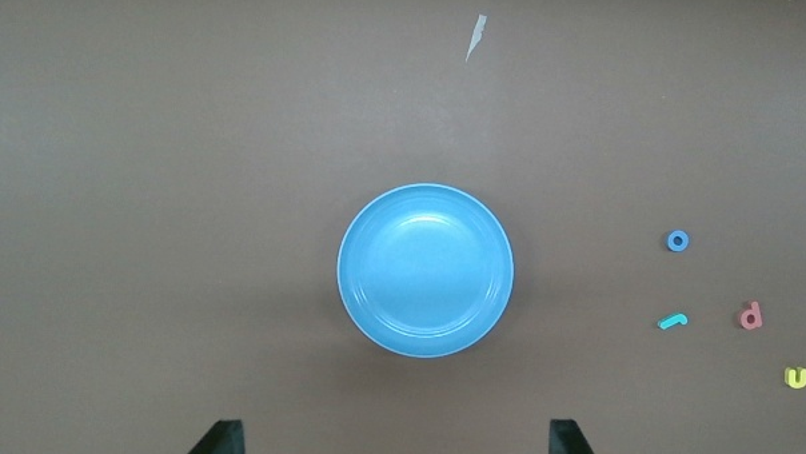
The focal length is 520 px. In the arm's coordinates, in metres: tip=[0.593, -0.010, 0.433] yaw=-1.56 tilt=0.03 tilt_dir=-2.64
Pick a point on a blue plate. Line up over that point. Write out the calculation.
Blue plate: at (425, 257)
Spot straight below the gripper: (416, 245)
Gap right in the image ≈ 0.009 m
Gap up in the image ≈ -0.014 m
Image right, in the arm's axes = (cos(yaw), sin(yaw)) = (cos(-1.56), sin(-1.56)) = (0.011, -1.000)
Image up, in the arm's axes = (-sin(yaw), cos(yaw)) = (1.000, 0.011)
Move = gap right · image right + gap up · image up = 0.009 · (0.011, -1.000) + (-0.014) · (1.000, 0.011) = (-0.014, -0.009) m
Target = tip + move = (0.593, -0.010) + (-0.014, -0.009) = (0.579, -0.019) m
Distance to move = √((-0.014)² + (-0.009)²) = 0.017 m
Lined up before the move (within 0.02 m)? 0.017 < 0.02, so yes
